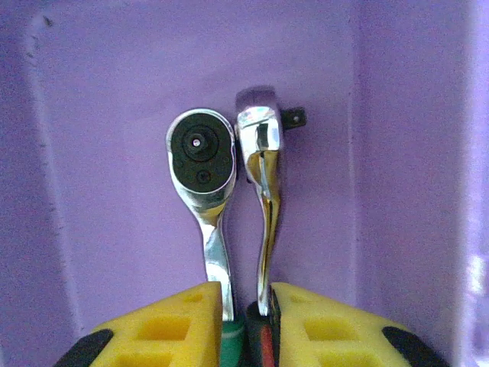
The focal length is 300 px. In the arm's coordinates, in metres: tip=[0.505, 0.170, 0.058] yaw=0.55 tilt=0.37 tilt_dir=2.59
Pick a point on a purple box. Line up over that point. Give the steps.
Purple box: at (99, 229)
Spot straight below the gripper: (256, 267)
Offset right in the picture ~ -0.080 m
Offset up in the picture ~ 0.008 m
Picture right, in the arm's axes = (cos(yaw), sin(yaw)) = (cos(0.55), sin(0.55)) = (0.853, 0.523)
Picture up, in the arm's axes = (-sin(yaw), cos(yaw)) = (-0.523, 0.853)
Move = offset right * picture right + offset up * picture up = -0.080 * (0.853, 0.523) + 0.008 * (-0.523, 0.853) = (-0.072, -0.035) m
Target = tip + move = (0.505, 0.170) + (-0.072, -0.035) = (0.433, 0.135) m
Distance to move = sqrt((-0.072)**2 + (-0.035)**2) = 0.080 m
Lined up to begin with (within 0.02 m)? 0.080 >= 0.02, so no
